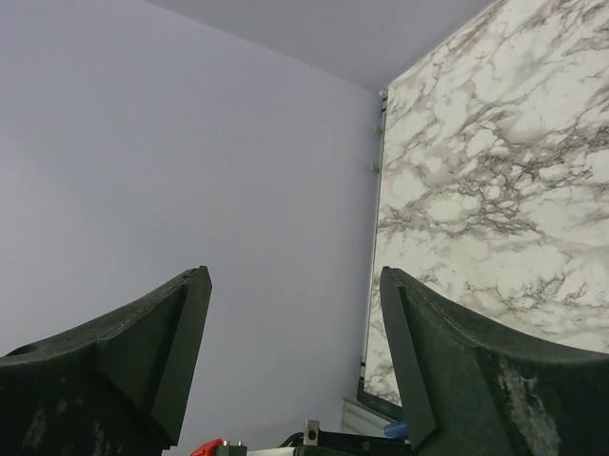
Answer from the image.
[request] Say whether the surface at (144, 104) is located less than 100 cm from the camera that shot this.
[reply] yes
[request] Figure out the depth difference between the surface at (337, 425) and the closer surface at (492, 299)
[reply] 25.3 cm
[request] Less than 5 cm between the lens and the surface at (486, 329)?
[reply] no
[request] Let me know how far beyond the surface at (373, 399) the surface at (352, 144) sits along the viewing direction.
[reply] 17.6 cm
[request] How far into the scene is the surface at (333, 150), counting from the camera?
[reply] 88.3 cm
